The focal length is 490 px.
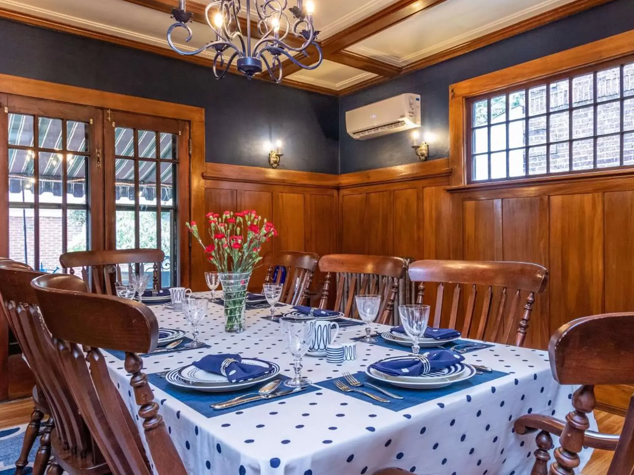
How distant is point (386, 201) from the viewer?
177 inches

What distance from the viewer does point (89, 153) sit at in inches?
146

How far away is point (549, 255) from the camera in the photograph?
323cm

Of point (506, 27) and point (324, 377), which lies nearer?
point (324, 377)

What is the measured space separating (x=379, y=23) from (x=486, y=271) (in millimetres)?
2225

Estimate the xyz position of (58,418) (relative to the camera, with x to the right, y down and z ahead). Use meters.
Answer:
(-0.77, 0.55, 1.52)

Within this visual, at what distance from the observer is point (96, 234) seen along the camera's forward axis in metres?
3.70

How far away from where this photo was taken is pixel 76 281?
118cm

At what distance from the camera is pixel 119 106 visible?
12.5 ft

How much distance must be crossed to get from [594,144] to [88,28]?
3576mm

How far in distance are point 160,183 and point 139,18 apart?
1169mm

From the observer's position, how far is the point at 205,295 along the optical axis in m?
2.58

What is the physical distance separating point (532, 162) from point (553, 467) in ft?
10.7

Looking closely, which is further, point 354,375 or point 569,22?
point 569,22

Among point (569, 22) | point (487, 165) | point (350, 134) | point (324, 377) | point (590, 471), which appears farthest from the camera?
point (350, 134)

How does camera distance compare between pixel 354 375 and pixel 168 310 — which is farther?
pixel 168 310

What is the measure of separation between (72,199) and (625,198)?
3706 mm

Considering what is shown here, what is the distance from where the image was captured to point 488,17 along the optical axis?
3.45m

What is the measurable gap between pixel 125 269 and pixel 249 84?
211 cm

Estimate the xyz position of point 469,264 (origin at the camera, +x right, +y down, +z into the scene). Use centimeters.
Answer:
(59, 11, 184)

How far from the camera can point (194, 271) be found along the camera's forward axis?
4124 millimetres

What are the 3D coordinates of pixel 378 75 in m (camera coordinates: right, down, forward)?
(0.58, -1.48, 4.51)

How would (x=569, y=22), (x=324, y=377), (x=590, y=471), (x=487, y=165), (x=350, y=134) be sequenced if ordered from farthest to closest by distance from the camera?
(x=350, y=134) > (x=487, y=165) > (x=569, y=22) > (x=590, y=471) > (x=324, y=377)
